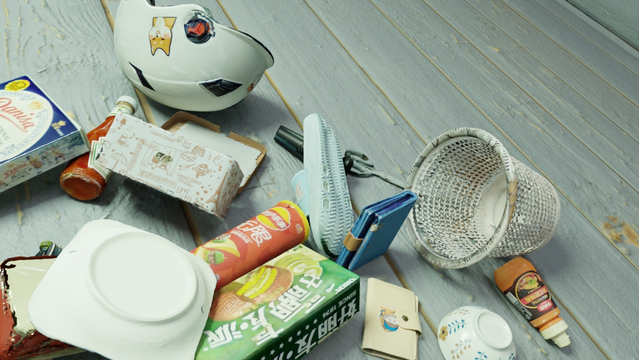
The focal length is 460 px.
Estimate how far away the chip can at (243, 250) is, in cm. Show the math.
Edge pixels: (210, 266), (304, 214)
True span across the line of sight ≈ 14.8 cm
Apparent span = √((304 - 210)² + (266 - 214)²) = 107 px
Depth = focal length · true span / apparent span = 460 · 14.8 / 107 = 63.6 cm
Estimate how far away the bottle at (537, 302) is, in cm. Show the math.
Edge pixels: (506, 262), (563, 347)
True span across the line of sight ≈ 16.6 cm
Apparent span = √((563 - 506)² + (347 - 262)²) = 102 px
Depth = focal length · true span / apparent span = 460 · 16.6 / 102 = 74.9 cm
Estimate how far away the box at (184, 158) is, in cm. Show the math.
Edge pixels: (106, 133), (238, 190)
True span across the line of sight ≈ 22.1 cm
Apparent span = √((238 - 106)² + (190 - 133)²) = 144 px
Depth = focal length · true span / apparent span = 460 · 22.1 / 144 = 70.6 cm
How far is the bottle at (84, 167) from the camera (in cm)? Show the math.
Edge pixels: (135, 100), (71, 197)
True span across the line of sight ≈ 17.8 cm
Apparent span = √((135 - 71)² + (197 - 100)²) = 116 px
Depth = focal length · true span / apparent span = 460 · 17.8 / 116 = 70.6 cm
